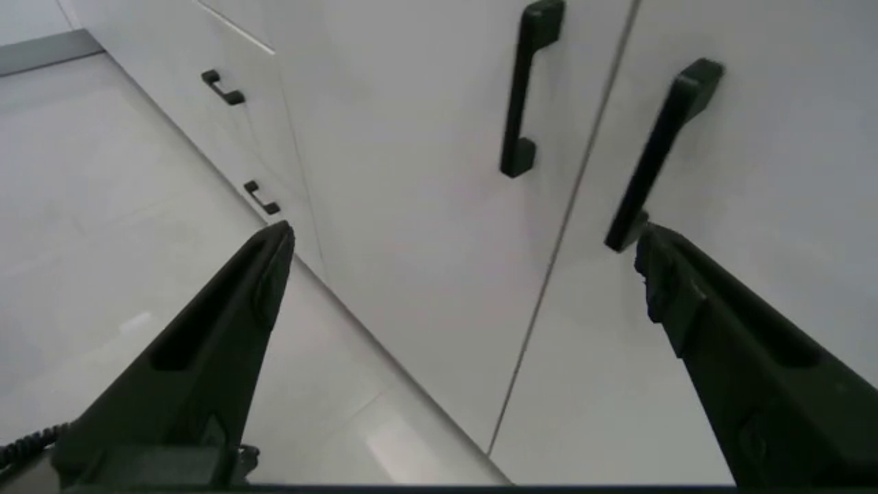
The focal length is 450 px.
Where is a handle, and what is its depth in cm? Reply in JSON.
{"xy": [696, 81], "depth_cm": 15.6}
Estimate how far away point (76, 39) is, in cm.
147.0
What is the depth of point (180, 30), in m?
0.732
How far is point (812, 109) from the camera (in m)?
0.151
